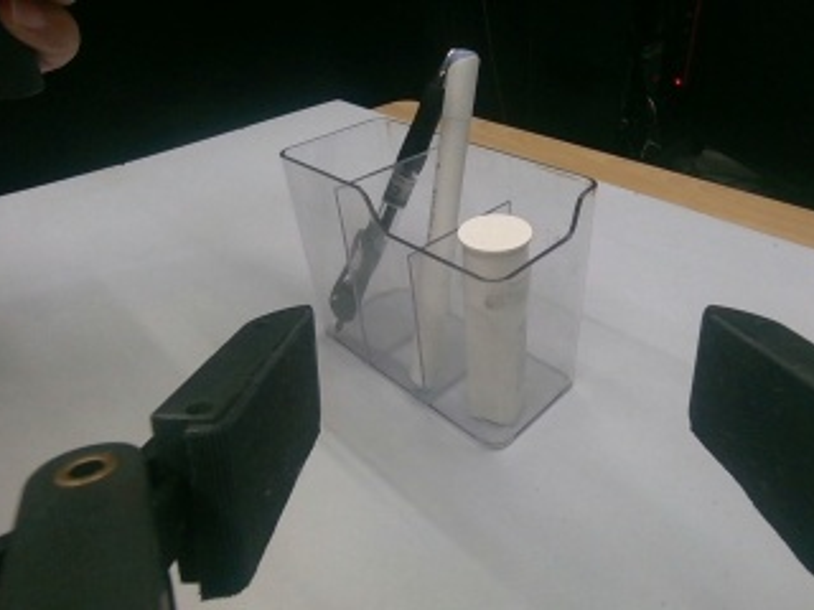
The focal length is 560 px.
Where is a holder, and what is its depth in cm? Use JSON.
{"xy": [405, 334], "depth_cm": 23.3}
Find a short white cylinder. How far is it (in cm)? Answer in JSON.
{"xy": [494, 235], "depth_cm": 19.4}
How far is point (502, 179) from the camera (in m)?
0.236
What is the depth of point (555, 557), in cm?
19.2
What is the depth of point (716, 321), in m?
0.080
